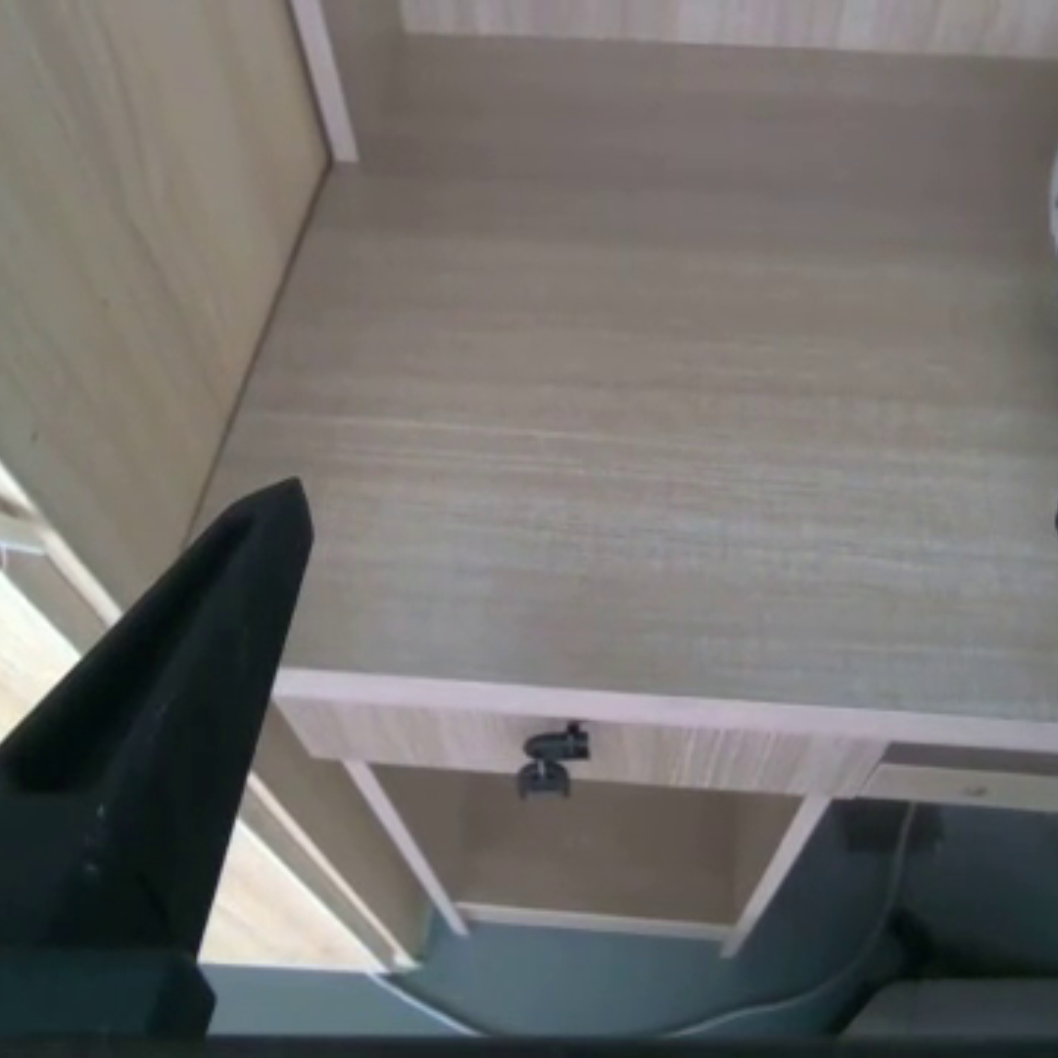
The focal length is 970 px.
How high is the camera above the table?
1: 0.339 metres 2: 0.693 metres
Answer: 1
